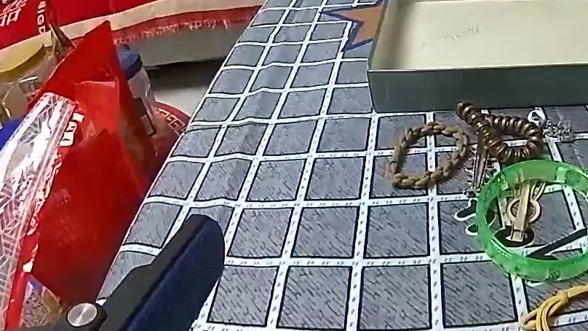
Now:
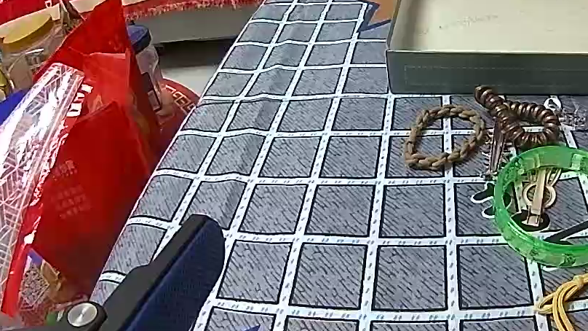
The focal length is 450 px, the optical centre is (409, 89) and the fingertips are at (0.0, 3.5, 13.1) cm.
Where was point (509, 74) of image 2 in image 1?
[492, 88]
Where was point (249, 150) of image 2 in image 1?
[236, 175]
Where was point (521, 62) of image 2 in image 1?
[505, 75]
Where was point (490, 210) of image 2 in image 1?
[474, 227]
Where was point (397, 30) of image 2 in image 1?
[380, 48]
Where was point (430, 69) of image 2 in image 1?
[413, 87]
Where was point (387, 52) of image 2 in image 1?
[369, 71]
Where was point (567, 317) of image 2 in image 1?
out of view
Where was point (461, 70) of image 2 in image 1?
[444, 86]
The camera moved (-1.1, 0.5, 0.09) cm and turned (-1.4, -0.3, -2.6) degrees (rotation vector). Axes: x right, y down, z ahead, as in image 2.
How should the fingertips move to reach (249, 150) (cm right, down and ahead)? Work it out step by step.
In image 1: (236, 175)
Lens distortion: too large to triangulate
Depth by eye ~ 28.1 cm
Right of the camera ~ -10.6 cm
Down from the camera ~ 4.0 cm
Offset = (right, down, depth) - fingertips = (-10.6, 4.0, 28.1) - (0.0, 3.5, 13.1) = (-10.6, 0.5, 15.0) cm
Between the fingers? no
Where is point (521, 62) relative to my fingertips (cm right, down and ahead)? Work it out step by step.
In image 1: (505, 75)
Lens distortion: too large to triangulate
Depth by eye ~ 30.6 cm
Right of the camera ~ 7.8 cm
Down from the camera ~ -1.9 cm
Offset = (right, down, depth) - fingertips = (7.8, -1.9, 30.6) - (0.0, 3.5, 13.1) = (7.8, -5.4, 17.5) cm
Between the fingers? no
